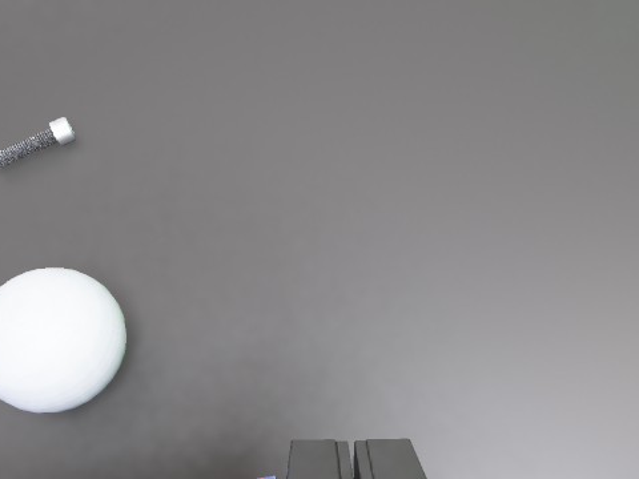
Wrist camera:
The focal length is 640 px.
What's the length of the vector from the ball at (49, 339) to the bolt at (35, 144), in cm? It's about 9.8cm.
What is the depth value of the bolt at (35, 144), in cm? Roughly 22.7cm.
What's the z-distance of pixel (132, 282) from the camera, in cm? I'd say 20.6cm.
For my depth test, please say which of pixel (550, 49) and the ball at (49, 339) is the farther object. Probably pixel (550, 49).
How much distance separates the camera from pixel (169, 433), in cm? Depth: 18.3cm.
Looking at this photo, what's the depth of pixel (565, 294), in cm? Close to 20.1cm.
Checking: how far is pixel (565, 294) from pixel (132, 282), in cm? It's about 13.7cm.
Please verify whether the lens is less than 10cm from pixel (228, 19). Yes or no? No
